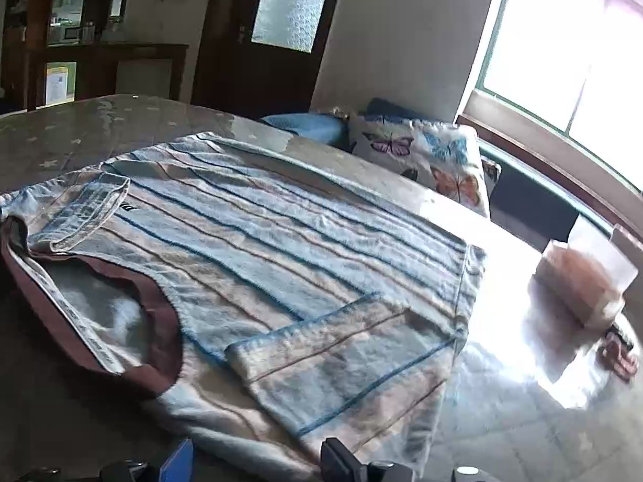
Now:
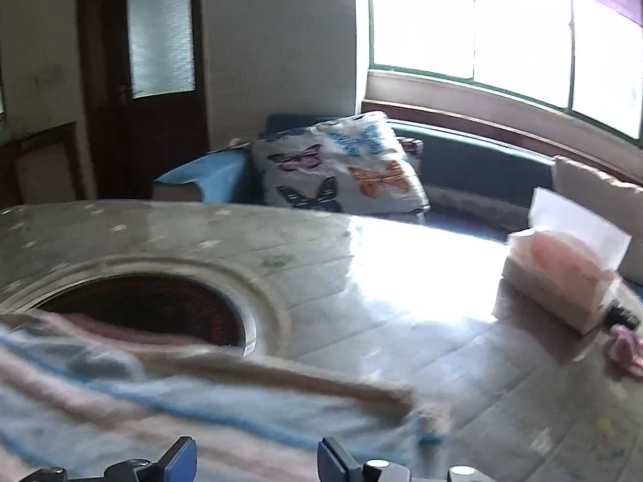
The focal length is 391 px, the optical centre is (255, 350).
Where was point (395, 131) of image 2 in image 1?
[481, 150]
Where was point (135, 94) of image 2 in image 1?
[253, 38]
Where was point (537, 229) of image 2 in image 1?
[570, 246]
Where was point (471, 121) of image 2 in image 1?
[552, 168]
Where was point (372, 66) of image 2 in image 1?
[478, 87]
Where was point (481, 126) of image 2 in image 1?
[560, 176]
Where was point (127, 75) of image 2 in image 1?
[252, 18]
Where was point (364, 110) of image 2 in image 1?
[459, 122]
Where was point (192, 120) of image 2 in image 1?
[300, 80]
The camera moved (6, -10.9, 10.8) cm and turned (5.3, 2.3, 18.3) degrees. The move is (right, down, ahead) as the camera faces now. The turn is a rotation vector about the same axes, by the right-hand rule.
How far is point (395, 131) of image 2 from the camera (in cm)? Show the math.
In image 1: (481, 150)
Lens distortion: too large to triangulate
Depth by eye ~ 147.7 cm
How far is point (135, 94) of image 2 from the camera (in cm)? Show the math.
In image 1: (253, 38)
Lens distortion: too large to triangulate
Depth by eye ~ 211.5 cm
